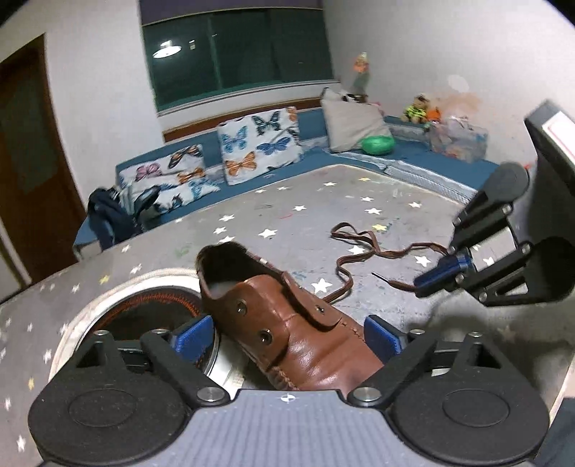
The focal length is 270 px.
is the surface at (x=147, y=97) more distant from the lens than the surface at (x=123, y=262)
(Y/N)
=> Y
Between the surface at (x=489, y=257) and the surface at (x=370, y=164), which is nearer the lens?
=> the surface at (x=489, y=257)
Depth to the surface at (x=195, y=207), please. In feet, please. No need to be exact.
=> 5 feet
